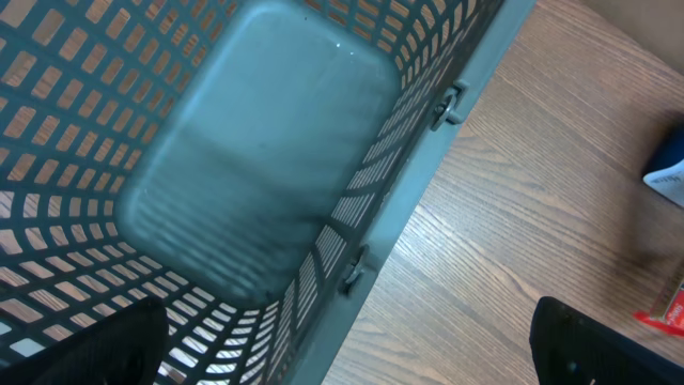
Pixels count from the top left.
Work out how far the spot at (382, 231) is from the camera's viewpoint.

Roughly 0.185 meters from the viewpoint.

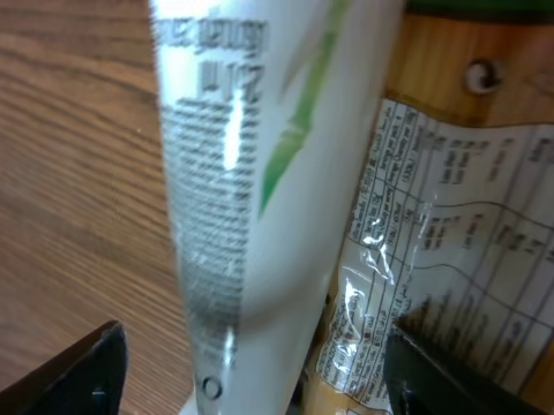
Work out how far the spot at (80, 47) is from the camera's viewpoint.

Roughly 0.131 meters from the viewpoint.

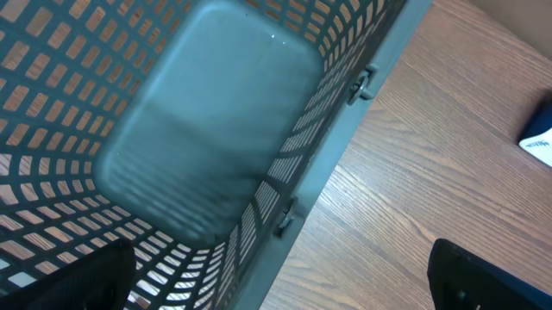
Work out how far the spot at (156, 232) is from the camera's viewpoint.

Roughly 0.401 meters from the viewpoint.

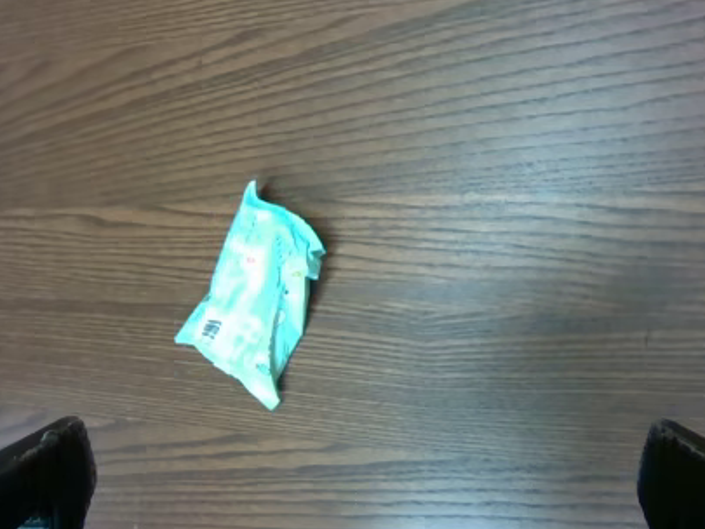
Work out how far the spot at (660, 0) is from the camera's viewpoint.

Roughly 0.308 meters from the viewpoint.

